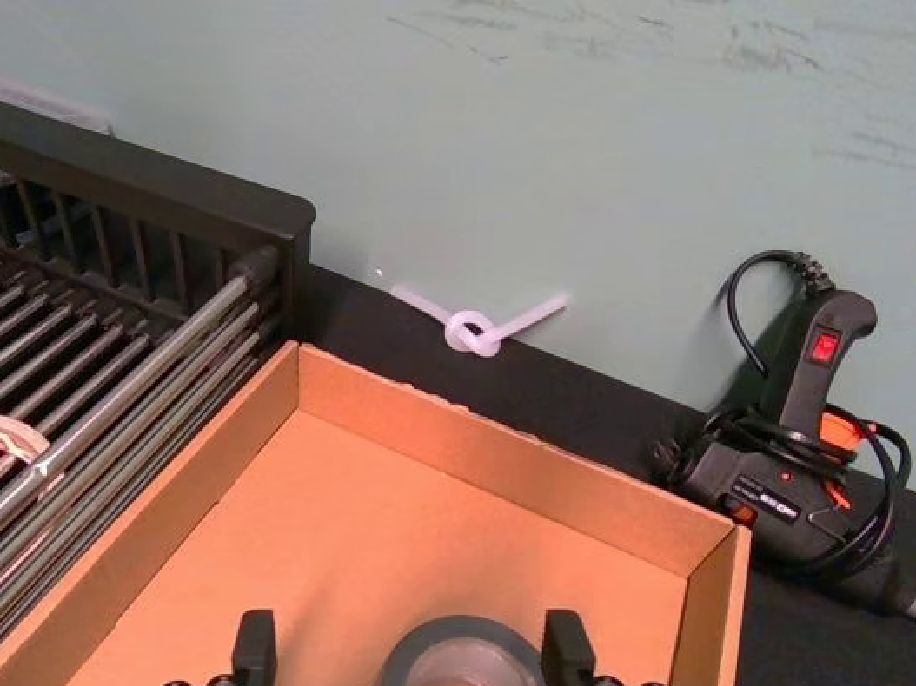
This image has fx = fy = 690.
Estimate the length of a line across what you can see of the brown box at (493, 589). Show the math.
Real size ≈ 22.6 cm
Edges: (56, 588), (743, 590)
Size in pixels = √((743 − 56)² + (590 − 588)²) = 687 px
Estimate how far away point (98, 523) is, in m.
0.232
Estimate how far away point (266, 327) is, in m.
0.296
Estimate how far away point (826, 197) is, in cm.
26.3
